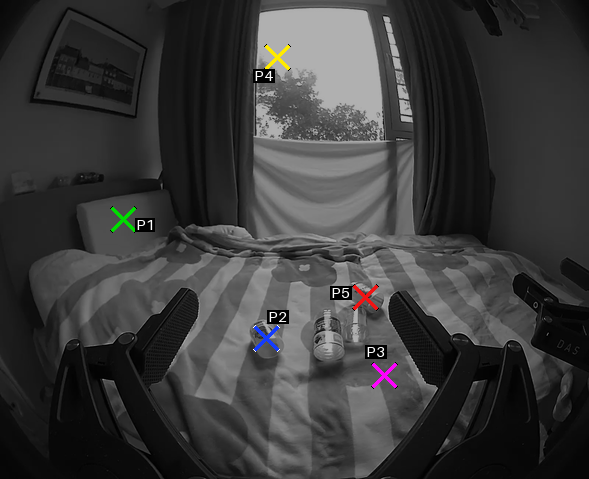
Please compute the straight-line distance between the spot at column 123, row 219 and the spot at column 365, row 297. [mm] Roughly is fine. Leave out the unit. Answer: 1042
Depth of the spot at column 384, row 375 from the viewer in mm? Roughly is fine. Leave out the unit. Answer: 351
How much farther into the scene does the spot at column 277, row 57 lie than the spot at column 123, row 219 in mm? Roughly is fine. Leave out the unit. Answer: 406
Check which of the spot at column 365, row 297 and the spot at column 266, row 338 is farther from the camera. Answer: spot at column 365, row 297
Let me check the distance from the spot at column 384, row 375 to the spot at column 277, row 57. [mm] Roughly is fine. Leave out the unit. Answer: 1716
